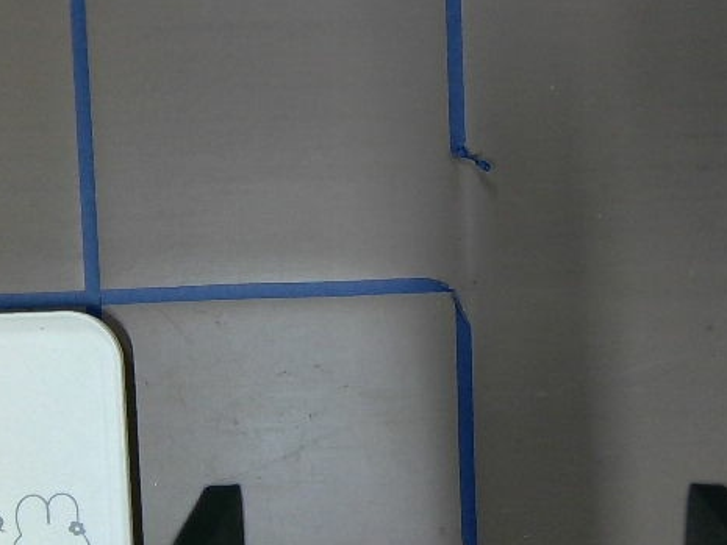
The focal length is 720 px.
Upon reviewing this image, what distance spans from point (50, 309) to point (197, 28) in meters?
0.205

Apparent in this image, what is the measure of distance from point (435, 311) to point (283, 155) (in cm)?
14.0

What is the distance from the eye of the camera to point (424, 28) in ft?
1.479

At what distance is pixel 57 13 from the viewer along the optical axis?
18.37 inches

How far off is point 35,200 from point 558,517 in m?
0.398

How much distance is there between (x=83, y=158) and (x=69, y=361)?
0.131 meters

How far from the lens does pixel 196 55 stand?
0.463m

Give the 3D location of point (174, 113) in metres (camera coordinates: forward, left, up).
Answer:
(0.468, 0.120, 0.102)

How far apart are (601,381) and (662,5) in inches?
9.64

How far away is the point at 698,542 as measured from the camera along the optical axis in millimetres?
138

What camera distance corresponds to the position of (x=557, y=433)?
47.0 centimetres

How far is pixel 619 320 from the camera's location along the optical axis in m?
0.460

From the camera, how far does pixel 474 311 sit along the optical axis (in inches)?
18.36

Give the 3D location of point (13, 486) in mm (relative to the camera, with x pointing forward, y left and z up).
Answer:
(497, 228, -139)

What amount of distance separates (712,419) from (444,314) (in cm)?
18.8

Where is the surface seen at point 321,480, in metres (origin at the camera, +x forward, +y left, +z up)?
(0.484, 0.027, -0.136)

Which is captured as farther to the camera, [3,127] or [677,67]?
[3,127]

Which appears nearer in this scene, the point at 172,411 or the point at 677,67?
the point at 677,67

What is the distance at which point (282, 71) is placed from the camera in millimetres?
460

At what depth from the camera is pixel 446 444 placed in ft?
1.563

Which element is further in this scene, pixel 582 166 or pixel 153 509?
pixel 153 509
